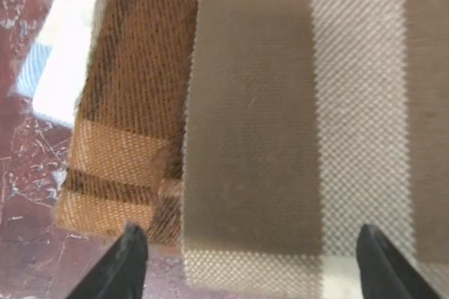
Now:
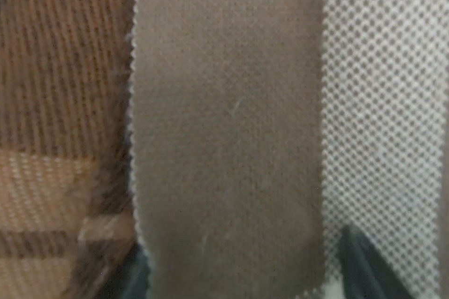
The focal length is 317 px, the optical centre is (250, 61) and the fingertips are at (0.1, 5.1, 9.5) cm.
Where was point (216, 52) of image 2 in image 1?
[241, 67]
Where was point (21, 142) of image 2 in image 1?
[128, 125]
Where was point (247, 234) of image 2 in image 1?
[254, 191]
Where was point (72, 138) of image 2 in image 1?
[156, 124]
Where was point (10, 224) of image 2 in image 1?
[119, 178]
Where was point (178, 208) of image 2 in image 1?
[210, 168]
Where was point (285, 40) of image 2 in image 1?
[287, 59]
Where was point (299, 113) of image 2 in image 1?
[299, 112]
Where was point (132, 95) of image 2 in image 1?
[189, 93]
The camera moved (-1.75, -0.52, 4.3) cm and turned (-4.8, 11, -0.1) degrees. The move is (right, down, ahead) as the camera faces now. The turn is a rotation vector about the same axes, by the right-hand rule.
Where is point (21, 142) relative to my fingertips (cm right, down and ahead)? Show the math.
Match in image 1: (128, 125)
Lens distortion: small, but non-square pixels can throw off triangulation
Depth by eye ≈ 8.8 cm
Right of the camera ≈ -6.4 cm
Down from the camera ≈ 2.1 cm
From the fingertips = (right, down, depth) − fingertips = (-6.4, 2.1, 8.8) − (0.1, 5.1, 9.5) = (-6.5, -3.0, -0.7) cm
Between the fingers? no
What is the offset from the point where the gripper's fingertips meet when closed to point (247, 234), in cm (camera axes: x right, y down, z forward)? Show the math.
Match in image 1: (254, 191)
Lens distortion: small
Corrected for the turn = (254, 191) rotated by (4.8, -11, 0.1) degrees = (193, 163)
Shift in y = 163 − 234 = -71 px
Pixels from centre = 163 − 61 = 102 px
Depth = (focal length × move down − pixels from centre × move ahead) / shift = (317 × (-0.52) − 102 × 4.3) / (-71) = (-164.84 − 438.6) / (-71) = -603.44 / (-71) = 8.5 cm
Right of the camera ≈ -0.1 cm
Down from the camera ≈ 4.4 cm
From the fingertips = (right, down, depth) − fingertips = (-0.1, 4.4, 8.5) − (0.1, 5.1, 9.5) = (-0.2, -0.7, -1.0) cm
Between the fingers? maybe
